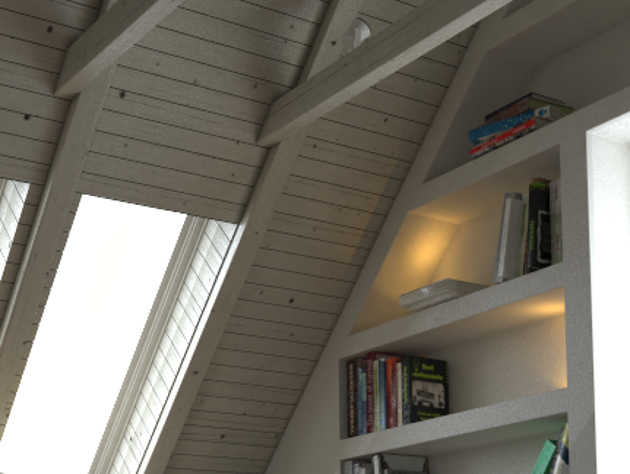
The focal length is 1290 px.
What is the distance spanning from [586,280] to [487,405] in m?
0.47

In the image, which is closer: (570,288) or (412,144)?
(570,288)

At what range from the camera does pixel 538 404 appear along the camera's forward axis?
339 centimetres

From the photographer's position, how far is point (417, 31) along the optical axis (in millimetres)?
3207

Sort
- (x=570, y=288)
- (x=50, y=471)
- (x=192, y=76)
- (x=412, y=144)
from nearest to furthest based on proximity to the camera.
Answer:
(x=570, y=288), (x=192, y=76), (x=412, y=144), (x=50, y=471)

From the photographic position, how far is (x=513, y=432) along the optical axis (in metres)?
3.61

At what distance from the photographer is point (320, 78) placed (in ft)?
11.6

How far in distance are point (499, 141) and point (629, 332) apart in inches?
27.0

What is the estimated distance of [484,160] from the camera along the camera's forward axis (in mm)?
3763

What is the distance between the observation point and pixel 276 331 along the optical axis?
4.17m

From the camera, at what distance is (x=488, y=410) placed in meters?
3.56

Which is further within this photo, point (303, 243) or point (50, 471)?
point (50, 471)

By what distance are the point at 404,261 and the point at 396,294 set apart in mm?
126

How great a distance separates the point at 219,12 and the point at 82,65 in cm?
42

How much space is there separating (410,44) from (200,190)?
2.80 ft

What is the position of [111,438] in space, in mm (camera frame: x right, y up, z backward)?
(-695, -674, -4367)

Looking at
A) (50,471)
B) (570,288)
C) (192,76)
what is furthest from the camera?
(50,471)

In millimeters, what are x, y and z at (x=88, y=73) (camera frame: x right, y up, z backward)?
(-555, 387, -3346)

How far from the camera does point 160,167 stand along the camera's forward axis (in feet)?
12.1

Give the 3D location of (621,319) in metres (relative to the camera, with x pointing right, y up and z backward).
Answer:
(0.80, -0.21, -3.35)

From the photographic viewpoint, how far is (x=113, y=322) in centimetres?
422

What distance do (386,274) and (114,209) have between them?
86cm
